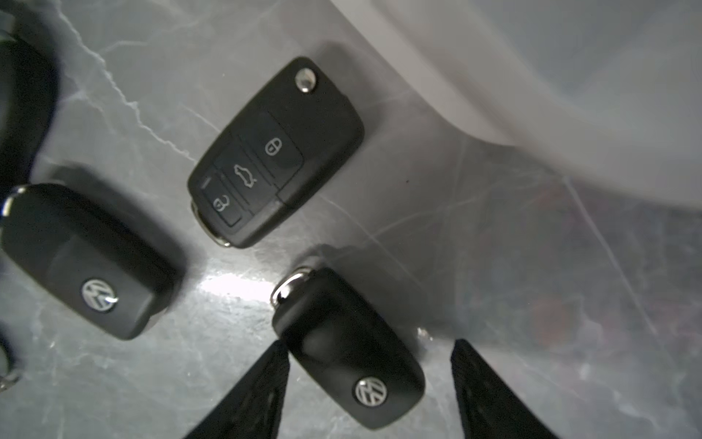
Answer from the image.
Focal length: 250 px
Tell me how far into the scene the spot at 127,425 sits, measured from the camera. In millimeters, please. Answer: Roughly 126 millimeters from the viewpoint.
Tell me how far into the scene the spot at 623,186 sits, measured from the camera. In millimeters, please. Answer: Roughly 91 millimeters from the viewpoint.
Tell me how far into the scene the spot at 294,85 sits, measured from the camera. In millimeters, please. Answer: Roughly 76 millimeters from the viewpoint.
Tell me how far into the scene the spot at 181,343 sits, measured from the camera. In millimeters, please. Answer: Roughly 115 millimeters from the viewpoint.
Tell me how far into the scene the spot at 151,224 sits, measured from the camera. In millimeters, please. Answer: Roughly 104 millimeters from the viewpoint.
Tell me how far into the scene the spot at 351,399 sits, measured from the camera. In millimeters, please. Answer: Roughly 94 millimeters from the viewpoint.
